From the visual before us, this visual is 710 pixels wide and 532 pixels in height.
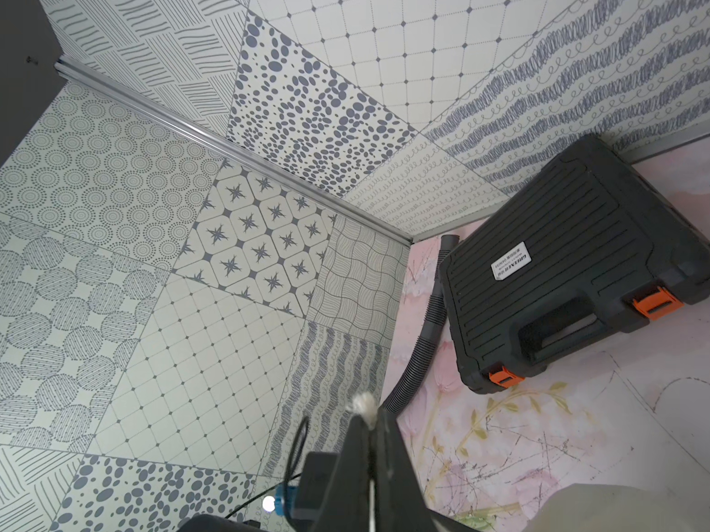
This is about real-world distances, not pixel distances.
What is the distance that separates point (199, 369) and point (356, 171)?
1.900 ft

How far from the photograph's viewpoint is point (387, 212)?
92.6cm

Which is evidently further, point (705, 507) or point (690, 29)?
point (690, 29)

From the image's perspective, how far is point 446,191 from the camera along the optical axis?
740 mm

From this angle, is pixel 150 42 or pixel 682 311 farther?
pixel 150 42

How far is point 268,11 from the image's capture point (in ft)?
1.515

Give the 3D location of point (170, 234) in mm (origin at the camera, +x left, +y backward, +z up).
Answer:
(435, -746, 71)

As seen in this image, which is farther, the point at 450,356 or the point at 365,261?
the point at 365,261

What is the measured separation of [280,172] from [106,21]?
0.423 m

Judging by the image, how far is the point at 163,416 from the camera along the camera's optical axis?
27.12 inches

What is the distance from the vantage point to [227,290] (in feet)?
2.564

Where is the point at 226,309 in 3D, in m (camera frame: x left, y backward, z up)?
(0.313, -0.774, -0.099)

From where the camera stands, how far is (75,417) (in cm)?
62.8

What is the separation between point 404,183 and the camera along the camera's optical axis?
2.490 feet

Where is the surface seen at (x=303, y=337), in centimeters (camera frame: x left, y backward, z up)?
(13.9, -84.8, -18.0)

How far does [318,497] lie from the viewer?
15.4cm

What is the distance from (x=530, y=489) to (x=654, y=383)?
8.79 inches

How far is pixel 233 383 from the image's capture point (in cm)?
75.6

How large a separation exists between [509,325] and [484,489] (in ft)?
0.870

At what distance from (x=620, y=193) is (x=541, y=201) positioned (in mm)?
121

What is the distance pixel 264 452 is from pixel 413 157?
2.424 ft

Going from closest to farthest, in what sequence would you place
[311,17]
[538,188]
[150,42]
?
[311,17] < [538,188] < [150,42]

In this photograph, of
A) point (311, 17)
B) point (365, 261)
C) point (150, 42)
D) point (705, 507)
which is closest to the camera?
point (705, 507)
